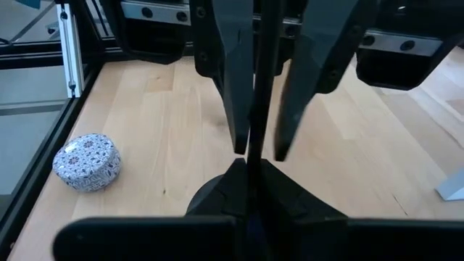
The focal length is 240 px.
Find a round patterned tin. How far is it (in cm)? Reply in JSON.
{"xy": [88, 159], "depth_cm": 24.7}
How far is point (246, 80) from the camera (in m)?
0.10
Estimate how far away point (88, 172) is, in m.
0.24
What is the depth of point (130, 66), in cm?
44.5
